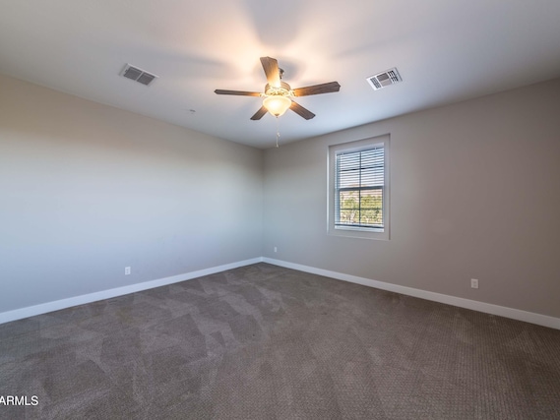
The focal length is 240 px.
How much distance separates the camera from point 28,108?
285 centimetres

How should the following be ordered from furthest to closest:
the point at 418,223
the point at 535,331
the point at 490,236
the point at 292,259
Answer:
the point at 292,259
the point at 418,223
the point at 490,236
the point at 535,331

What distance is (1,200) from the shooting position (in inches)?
107

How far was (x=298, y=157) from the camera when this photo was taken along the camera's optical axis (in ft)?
16.5

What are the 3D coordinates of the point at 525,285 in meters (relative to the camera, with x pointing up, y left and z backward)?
(-0.88, -2.84, -2.73)

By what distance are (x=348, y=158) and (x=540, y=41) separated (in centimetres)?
261

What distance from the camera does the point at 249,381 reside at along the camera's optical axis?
5.92ft

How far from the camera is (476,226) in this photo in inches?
119

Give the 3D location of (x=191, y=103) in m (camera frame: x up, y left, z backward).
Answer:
(1.47, 1.22, -3.32)

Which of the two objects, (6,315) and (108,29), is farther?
(6,315)

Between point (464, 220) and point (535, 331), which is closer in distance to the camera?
point (535, 331)

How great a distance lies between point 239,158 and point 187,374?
4148 mm

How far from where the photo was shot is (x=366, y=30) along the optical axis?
1950 millimetres

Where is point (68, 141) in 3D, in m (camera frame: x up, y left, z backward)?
(0.89, 2.74, -3.13)

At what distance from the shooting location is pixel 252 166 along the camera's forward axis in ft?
18.1

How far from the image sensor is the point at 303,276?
14.8ft

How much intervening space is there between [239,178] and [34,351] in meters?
3.90

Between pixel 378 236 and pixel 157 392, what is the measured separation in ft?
11.4

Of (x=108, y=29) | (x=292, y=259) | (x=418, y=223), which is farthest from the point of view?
(x=292, y=259)

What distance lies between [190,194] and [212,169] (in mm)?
680

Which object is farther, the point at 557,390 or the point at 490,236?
the point at 490,236

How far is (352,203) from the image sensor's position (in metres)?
4.34

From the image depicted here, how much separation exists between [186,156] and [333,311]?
139 inches
